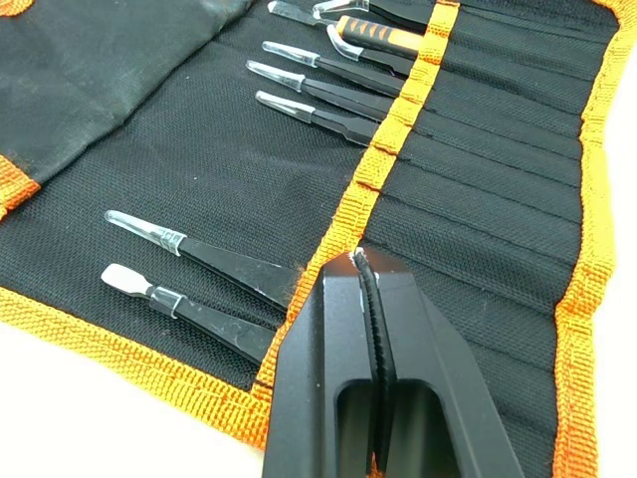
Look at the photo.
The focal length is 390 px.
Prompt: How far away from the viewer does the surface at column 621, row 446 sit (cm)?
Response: 8.5 centimetres

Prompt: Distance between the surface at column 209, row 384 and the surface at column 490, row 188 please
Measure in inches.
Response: 3.9 inches

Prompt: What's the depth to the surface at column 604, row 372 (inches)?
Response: 3.7 inches

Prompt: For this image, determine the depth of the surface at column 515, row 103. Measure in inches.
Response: 5.9 inches

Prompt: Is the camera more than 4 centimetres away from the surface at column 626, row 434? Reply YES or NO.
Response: YES

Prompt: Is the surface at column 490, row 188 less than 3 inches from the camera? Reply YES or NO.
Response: NO

